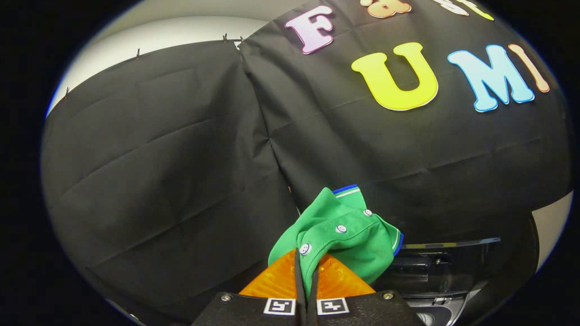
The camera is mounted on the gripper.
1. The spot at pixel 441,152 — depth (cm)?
52.4 cm
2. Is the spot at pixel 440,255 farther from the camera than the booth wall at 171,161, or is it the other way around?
The booth wall at 171,161
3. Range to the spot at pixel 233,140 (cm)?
75.8 cm
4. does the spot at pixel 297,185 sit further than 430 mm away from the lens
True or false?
True
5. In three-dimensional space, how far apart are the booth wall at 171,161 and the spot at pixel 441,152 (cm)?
101.6 cm
